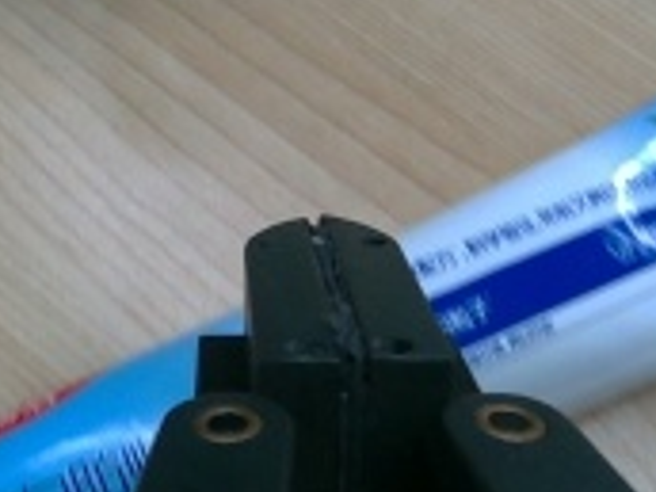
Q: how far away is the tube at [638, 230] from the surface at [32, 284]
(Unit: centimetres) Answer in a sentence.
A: The direct distance between the surface at [32, 284] and the tube at [638, 230] works out to 12.2 centimeters.
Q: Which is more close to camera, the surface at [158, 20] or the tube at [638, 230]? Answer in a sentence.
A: In the depth comparison of the surface at [158, 20] and the tube at [638, 230], the closer one is the tube at [638, 230].
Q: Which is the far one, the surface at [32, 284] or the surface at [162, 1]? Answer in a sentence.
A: For the surface at [32, 284] versus the surface at [162, 1], the deeper object is the surface at [162, 1].
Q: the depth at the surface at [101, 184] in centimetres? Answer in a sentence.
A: The surface at [101, 184] sits 18.7 centimeters from the camera.
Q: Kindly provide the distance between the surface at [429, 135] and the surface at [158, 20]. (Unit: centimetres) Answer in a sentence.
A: As the crow flies, the surface at [429, 135] to the surface at [158, 20] is 7.7 centimeters.
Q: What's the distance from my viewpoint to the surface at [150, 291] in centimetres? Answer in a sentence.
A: The surface at [150, 291] appears at a camera distance of 17.4 centimeters.
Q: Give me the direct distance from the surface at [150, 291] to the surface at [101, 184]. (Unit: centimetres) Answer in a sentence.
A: The distance of the surface at [150, 291] from the surface at [101, 184] is about 3.1 centimeters.
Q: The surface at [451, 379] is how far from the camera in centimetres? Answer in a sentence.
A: The scene depth at the surface at [451, 379] is 8.1 centimeters.
